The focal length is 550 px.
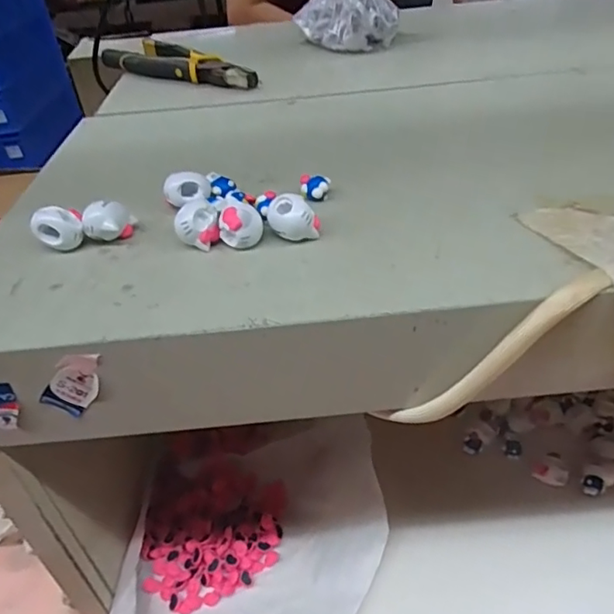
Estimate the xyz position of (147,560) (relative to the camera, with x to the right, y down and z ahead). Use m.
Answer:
(-0.121, 0.193, 0.421)

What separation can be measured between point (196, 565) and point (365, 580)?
0.408 ft

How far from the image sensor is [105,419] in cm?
26.0

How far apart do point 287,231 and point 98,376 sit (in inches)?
4.35

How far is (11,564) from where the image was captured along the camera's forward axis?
1.484 ft

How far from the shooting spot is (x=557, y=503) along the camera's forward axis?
1.422ft

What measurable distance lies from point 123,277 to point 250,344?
3.08 inches

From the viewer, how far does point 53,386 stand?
24.5 centimetres

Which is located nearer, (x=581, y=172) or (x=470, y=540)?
(x=581, y=172)

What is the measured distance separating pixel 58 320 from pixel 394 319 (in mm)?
150

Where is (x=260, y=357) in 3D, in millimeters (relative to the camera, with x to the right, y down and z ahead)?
(-21, 22, 242)

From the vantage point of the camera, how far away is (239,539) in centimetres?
42.5

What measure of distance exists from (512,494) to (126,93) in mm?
505

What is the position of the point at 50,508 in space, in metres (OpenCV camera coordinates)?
(-0.147, 0.115, 0.316)

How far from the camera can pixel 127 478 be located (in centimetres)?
47.1

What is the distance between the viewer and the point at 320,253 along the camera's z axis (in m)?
0.271

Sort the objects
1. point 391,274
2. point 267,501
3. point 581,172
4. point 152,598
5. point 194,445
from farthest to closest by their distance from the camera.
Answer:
point 194,445 → point 267,501 → point 152,598 → point 581,172 → point 391,274

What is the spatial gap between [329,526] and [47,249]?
285 millimetres

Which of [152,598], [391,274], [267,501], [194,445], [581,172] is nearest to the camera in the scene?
[391,274]

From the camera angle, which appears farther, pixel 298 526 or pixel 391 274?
pixel 298 526

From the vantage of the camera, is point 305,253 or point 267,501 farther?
point 267,501

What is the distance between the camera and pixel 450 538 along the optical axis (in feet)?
1.382

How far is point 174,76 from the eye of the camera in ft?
1.775
